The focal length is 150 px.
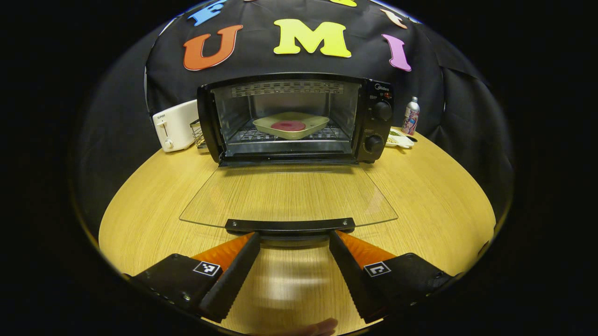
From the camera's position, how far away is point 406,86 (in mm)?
475

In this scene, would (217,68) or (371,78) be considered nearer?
(217,68)

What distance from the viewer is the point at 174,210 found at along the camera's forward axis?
0.589 ft

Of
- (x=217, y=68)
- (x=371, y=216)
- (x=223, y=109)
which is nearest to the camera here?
(x=371, y=216)

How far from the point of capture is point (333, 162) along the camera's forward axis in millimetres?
246

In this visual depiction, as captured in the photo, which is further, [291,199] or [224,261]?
[291,199]

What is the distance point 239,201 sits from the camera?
0.676 ft

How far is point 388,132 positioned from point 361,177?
103mm

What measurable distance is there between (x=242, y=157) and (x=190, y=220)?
148 mm

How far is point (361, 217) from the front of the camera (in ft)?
0.588

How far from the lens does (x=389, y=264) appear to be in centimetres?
6.1

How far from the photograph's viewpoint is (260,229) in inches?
5.41

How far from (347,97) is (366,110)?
6.6cm

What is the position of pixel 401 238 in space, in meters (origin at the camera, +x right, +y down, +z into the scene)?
(0.136, 0.101, 0.142)

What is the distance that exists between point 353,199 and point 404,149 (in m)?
0.290

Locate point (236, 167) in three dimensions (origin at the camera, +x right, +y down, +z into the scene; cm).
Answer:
(-11.8, -0.8, 27.3)

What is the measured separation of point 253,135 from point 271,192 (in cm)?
15.7

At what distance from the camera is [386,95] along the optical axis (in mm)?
175

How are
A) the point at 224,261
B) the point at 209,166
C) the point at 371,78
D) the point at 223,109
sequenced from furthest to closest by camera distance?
the point at 371,78 > the point at 209,166 > the point at 223,109 > the point at 224,261

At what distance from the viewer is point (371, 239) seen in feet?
0.492

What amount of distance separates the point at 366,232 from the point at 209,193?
246 mm

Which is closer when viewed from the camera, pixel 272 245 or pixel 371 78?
pixel 272 245

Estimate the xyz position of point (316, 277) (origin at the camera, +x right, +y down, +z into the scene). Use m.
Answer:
(0.019, 0.124, 0.116)
